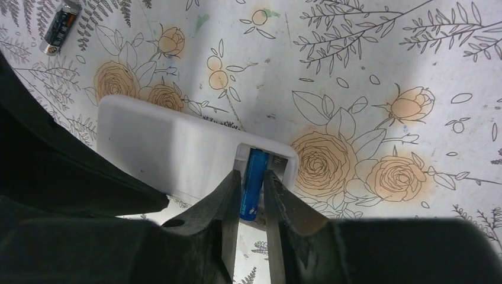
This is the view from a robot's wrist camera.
Euclidean distance, fingertips → the blue battery located at (255, 163)? I need it in inches. -> 0.4 inches
Please report the distance between the lens and the flowered cloth located at (355, 58). I need it in inches. -> 5.1 inches
How far do the arm's fingertips sit from the dark battery located at (61, 26)? I need it in inches. -> 6.5 inches
Is my end effector aligned on the flowered cloth located at (355, 58) inside 1 inch? Return a boolean. -> false
